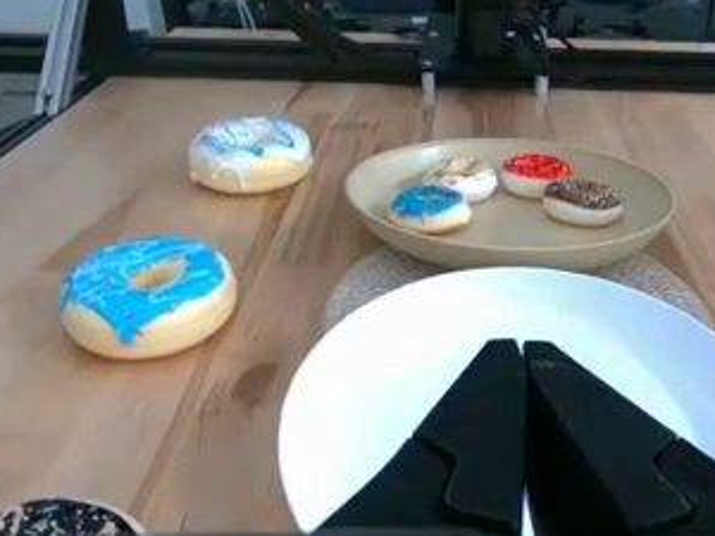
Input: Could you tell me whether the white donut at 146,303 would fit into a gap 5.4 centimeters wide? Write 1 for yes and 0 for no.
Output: 0
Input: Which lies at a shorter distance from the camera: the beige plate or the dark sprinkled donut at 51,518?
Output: the dark sprinkled donut
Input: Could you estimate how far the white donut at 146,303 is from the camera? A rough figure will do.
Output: 36 centimeters
